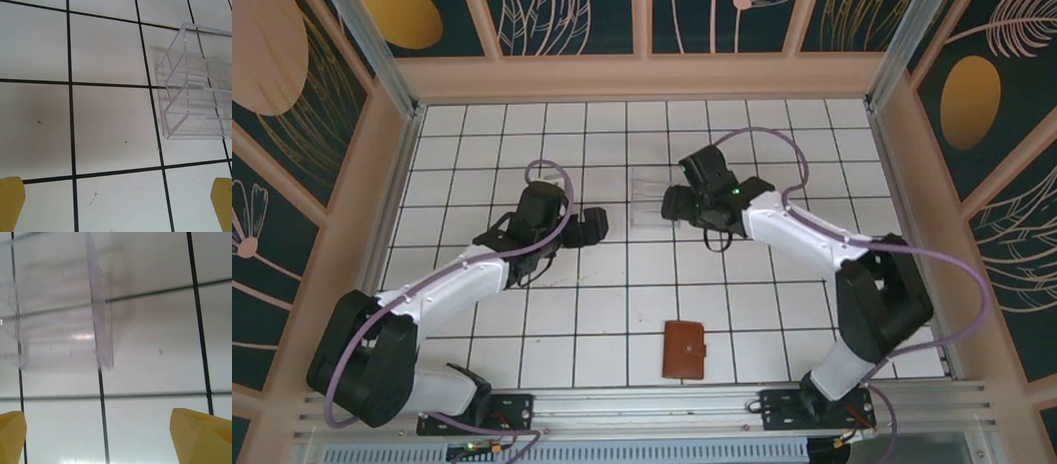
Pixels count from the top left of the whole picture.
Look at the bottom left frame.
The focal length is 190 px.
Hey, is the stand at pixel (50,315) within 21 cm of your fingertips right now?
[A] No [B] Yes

B

